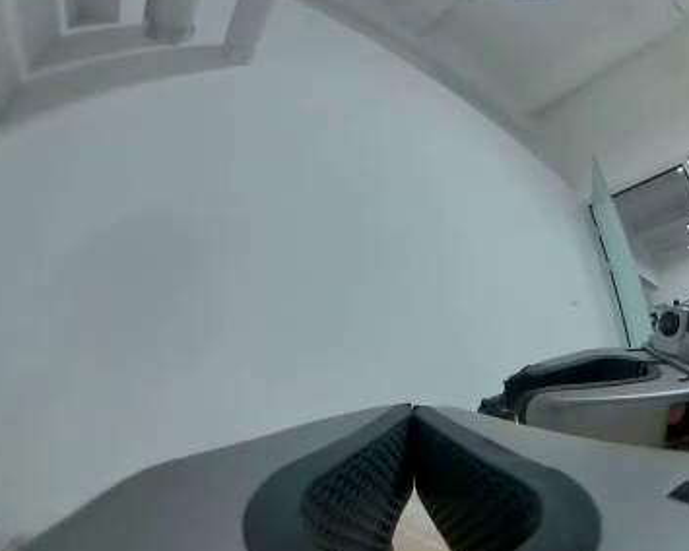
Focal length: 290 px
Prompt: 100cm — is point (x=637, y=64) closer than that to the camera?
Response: No

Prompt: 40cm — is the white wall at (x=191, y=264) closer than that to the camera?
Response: No

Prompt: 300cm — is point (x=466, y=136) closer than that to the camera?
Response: Yes

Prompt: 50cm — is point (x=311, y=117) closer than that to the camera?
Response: No

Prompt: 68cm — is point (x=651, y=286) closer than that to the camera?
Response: No

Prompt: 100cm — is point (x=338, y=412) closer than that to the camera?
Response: Yes

